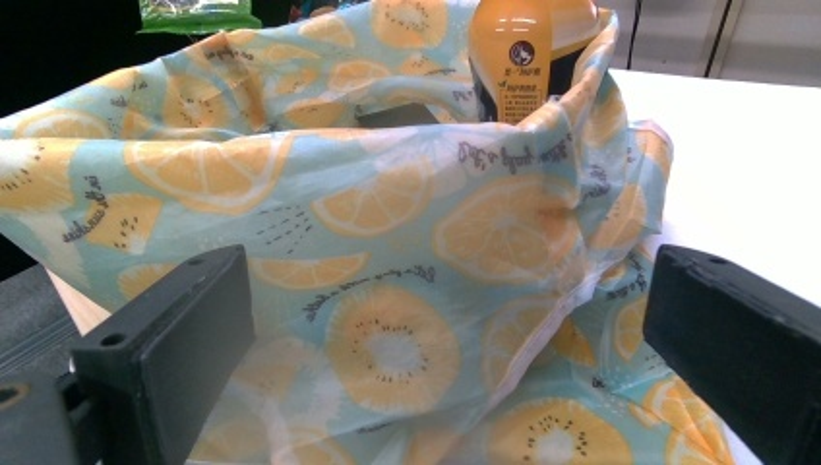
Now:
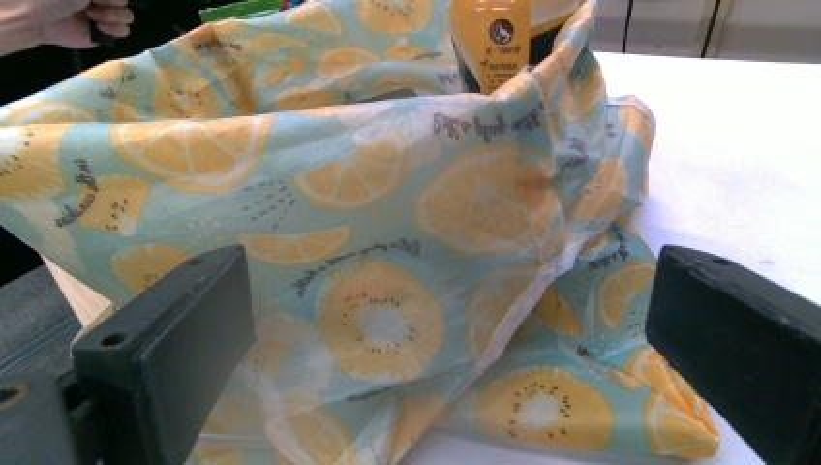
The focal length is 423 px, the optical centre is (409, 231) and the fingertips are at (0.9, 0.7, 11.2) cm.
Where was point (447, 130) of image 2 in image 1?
[473, 159]
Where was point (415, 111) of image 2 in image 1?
[439, 139]
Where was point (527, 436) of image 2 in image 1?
out of view
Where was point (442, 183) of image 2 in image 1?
[463, 211]
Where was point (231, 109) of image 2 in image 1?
[241, 119]
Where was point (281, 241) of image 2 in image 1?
[295, 266]
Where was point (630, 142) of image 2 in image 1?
[649, 168]
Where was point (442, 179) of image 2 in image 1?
[464, 208]
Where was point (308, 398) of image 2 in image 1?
[317, 427]
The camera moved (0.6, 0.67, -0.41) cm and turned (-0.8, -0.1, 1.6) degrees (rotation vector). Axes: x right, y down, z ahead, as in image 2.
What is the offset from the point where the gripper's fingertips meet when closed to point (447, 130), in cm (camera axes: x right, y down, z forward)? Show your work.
Same point in image 1: (473, 159)
Lens distortion: small
Without the rotation = (473, 159) rotated by (0.8, 0.1, -1.6) degrees = (472, 151)
Disparity in x = 472 - 447 = 25 px
Pixels from centre = 472 - 409 = 63 px
Depth = (focal length * move right - pixels from centre * move ahead) / disparity = (423 * 0.6 - 63 * (-0.41)) / 25 = (253.8 - (-25.83)) / 25 = 279.63 / 25 = 11.2 cm
Right of the camera = (x - centre x) * depth / focal length = (447 - 409) * 11.2 / 423 = 1.0 cm
Down from the camera = (y - centre y) * depth / focal length = (130 - 231) * 11.2 / 423 = -2.7 cm
Offset = (right, down, depth) - fingertips = (1.0, -2.7, 11.2) - (0.9, 0.7, 11.2) = (0.1, -3.4, 0.0) cm
Between the fingers? no
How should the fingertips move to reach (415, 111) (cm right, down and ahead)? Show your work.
Same point in image 1: (439, 139)
Lens distortion: small
Without the rotation = (439, 139) rotated by (0.8, 0.1, -1.6) degrees = (437, 132)
Disparity in x = 437 - 415 = 22 px
Pixels from centre = 437 - 409 = 28 px
Depth = (focal length * move right - pixels from centre * move ahead) / disparity = (423 * 0.6 - 28 * (-0.41)) / 22 = (253.8 - (-11.48)) / 22 = 265.28 / 22 = 12.1 cm
Right of the camera = (x - centre x) * depth / focal length = (415 - 409) * 12.1 / 423 = 0.2 cm
Down from the camera = (y - centre y) * depth / focal length = (111 - 231) * 12.1 / 423 = -3.4 cm
Offset = (right, down, depth) - fingertips = (0.2, -3.4, 12.1) - (0.9, 0.7, 11.2) = (-0.7, -4.1, 0.9) cm
Between the fingers? no
